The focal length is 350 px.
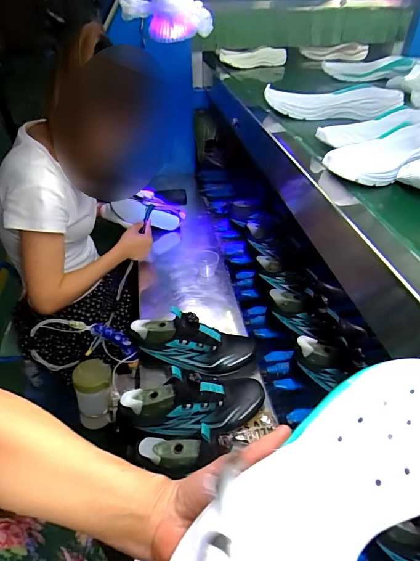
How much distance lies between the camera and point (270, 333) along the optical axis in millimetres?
785

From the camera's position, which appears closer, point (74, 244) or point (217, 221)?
point (74, 244)

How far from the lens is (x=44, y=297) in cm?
77.0

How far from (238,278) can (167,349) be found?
327 mm

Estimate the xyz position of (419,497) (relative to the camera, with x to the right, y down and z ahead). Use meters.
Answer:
(0.117, 0.121, 0.195)

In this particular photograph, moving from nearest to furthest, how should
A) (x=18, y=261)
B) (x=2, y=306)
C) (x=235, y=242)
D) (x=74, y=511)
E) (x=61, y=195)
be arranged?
1. (x=74, y=511)
2. (x=61, y=195)
3. (x=18, y=261)
4. (x=235, y=242)
5. (x=2, y=306)

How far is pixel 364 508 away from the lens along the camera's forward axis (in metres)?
0.204

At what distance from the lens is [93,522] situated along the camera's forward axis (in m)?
0.269

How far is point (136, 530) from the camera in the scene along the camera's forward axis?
10.38 inches

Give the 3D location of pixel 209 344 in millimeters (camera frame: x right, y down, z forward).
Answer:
(-2, 120, 655)

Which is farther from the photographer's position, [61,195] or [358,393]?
[61,195]

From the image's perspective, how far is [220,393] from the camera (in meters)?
0.580

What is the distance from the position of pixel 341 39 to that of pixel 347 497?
981 millimetres

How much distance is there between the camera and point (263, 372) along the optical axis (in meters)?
0.716

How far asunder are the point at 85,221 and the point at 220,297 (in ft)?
1.209

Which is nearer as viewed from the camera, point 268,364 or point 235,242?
point 268,364

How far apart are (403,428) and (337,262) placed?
0.802m

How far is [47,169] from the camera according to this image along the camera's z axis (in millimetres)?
695

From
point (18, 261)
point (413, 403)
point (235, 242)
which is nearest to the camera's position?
point (413, 403)

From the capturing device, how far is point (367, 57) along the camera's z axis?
0.801 meters

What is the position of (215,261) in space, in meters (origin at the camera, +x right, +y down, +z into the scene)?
(0.013, -0.048, 0.889)

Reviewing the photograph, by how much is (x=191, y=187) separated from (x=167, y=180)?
0.320 ft
